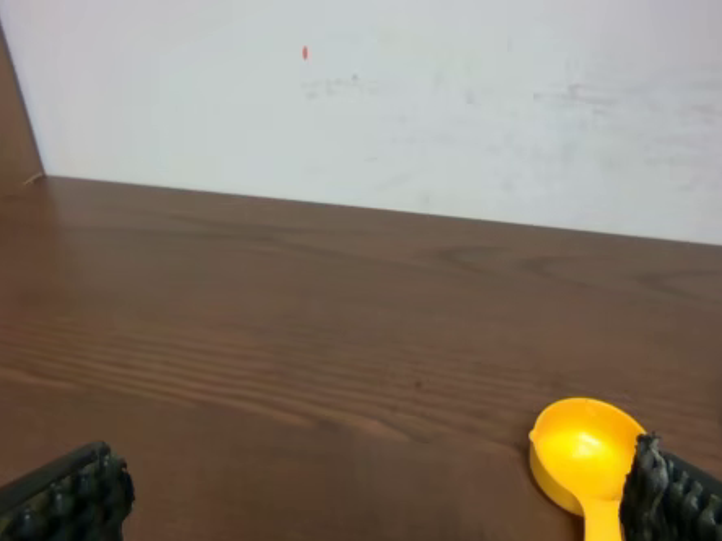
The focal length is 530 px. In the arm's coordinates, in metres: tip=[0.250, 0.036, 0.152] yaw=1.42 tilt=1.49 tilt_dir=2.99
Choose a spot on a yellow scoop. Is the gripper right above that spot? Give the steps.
Yellow scoop: at (584, 455)
Going straight down, the gripper lands: below the picture
Error right in the picture: about 0.127 m
Error up in the picture: about 0.154 m
Picture right, in the arm's axes = (cos(yaw), sin(yaw)) = (cos(1.42), sin(1.42)) = (0.150, 0.989)
Picture up, in the arm's axes = (-sin(yaw), cos(yaw)) = (-0.989, 0.150)
Move = error right * picture right + error up * picture up = 0.127 * (0.150, 0.989) + 0.154 * (-0.989, 0.150) = (-0.133, 0.149) m
New position = tip + move = (0.250, 0.036) + (-0.133, 0.149) = (0.117, 0.185) m
Distance to move = sqrt((-0.133)^2 + 0.149^2) = 0.200 m
Lined up (within 0.02 m)? 0.200 >= 0.02, so no
